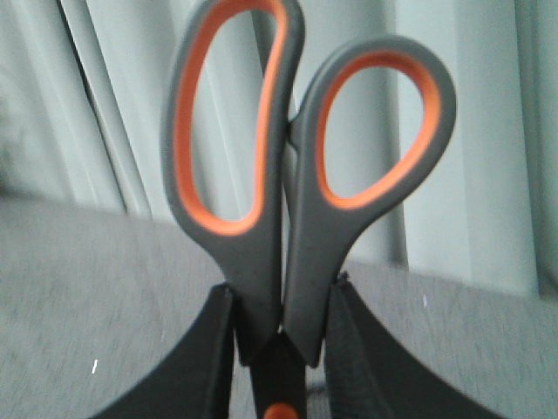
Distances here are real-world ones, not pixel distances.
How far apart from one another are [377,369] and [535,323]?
0.39 m

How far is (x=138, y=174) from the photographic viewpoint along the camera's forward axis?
68.9cm

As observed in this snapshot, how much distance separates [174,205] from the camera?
0.11m

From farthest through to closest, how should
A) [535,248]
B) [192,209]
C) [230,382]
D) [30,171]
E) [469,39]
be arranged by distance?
1. [30,171]
2. [535,248]
3. [469,39]
4. [192,209]
5. [230,382]

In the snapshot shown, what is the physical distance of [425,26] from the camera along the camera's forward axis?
1.238 ft

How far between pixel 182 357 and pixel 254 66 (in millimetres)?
460

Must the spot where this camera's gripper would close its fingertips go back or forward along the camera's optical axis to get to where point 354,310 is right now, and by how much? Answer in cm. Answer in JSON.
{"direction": "back", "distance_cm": 2.3}

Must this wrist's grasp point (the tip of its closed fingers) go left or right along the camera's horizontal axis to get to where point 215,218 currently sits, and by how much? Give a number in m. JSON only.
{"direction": "left", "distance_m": 0.018}

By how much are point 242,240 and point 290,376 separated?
38 millimetres

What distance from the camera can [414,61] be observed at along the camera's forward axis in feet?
0.36

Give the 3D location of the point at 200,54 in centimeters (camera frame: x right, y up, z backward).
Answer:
(-2.1, 3.8, -11.1)

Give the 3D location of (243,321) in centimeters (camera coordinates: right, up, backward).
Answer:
(-1.0, -3.0, -10.7)

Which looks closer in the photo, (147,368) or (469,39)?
(469,39)

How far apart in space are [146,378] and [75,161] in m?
0.78

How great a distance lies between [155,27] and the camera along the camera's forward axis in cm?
57.2

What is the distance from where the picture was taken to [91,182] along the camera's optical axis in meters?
0.76

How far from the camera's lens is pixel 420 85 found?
0.378 feet

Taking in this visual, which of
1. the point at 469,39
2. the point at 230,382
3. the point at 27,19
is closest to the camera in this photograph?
the point at 230,382

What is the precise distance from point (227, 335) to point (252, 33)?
459 millimetres

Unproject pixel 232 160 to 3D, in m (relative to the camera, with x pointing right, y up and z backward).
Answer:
(-0.064, 0.052, -0.548)

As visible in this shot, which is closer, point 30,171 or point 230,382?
point 230,382

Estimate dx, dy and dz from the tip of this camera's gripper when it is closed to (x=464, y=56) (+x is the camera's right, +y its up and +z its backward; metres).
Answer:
(0.152, 0.152, -0.243)

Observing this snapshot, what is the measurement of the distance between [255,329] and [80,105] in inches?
27.08

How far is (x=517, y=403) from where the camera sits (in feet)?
1.04

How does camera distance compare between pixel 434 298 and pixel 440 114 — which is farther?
pixel 434 298

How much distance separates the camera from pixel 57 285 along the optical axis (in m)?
0.55

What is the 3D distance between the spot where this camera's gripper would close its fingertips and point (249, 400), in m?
0.27
